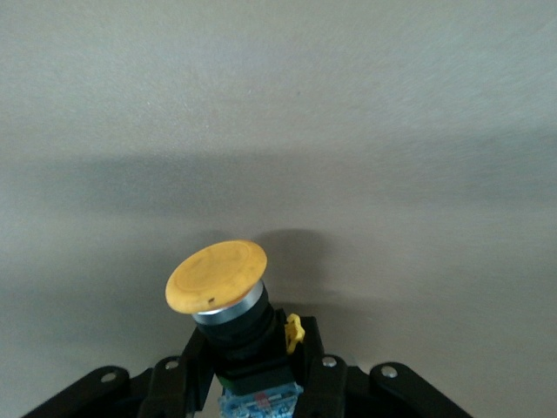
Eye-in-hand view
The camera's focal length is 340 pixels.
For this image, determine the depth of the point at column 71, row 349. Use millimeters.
208 millimeters
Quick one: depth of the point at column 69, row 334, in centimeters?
20.6 centimeters
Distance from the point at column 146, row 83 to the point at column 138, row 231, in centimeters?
7.6 centimeters
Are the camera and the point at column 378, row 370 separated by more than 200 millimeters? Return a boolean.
false
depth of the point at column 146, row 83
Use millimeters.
160 millimeters
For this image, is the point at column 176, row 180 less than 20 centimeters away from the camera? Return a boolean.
true
